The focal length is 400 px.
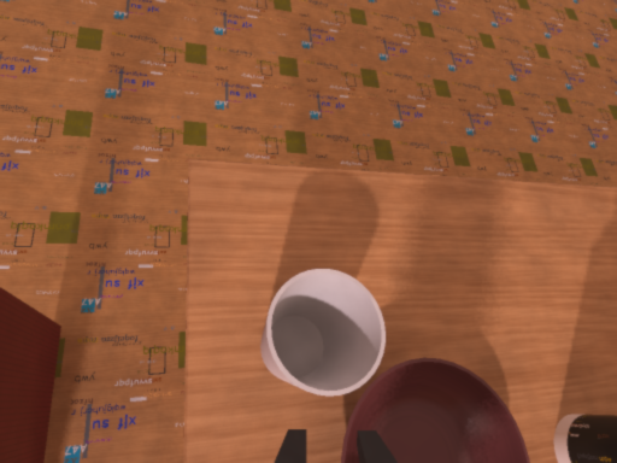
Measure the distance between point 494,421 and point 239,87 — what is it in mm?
1518

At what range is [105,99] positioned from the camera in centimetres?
141.8

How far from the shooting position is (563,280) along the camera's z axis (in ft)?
1.524

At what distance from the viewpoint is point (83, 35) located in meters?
1.491

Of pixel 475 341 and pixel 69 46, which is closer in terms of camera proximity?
pixel 475 341

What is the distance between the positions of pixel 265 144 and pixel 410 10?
1208 mm

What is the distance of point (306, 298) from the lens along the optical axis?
12.68 inches

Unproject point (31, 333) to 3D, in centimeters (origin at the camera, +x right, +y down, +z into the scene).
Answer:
(-61.8, 22.7, 90.2)

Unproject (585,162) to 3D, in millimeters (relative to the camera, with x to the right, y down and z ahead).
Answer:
(1386, -347, 2024)

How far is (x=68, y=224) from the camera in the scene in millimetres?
1224

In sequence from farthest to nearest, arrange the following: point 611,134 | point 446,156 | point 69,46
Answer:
point 611,134 > point 446,156 > point 69,46

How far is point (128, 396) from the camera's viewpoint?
1.100 metres

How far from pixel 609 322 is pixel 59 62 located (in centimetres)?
170.4

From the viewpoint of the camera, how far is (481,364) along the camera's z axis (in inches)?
15.52

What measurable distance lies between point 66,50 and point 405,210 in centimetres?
153.6

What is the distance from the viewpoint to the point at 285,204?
0.401 metres

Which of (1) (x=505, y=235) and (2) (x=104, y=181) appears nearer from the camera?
(1) (x=505, y=235)
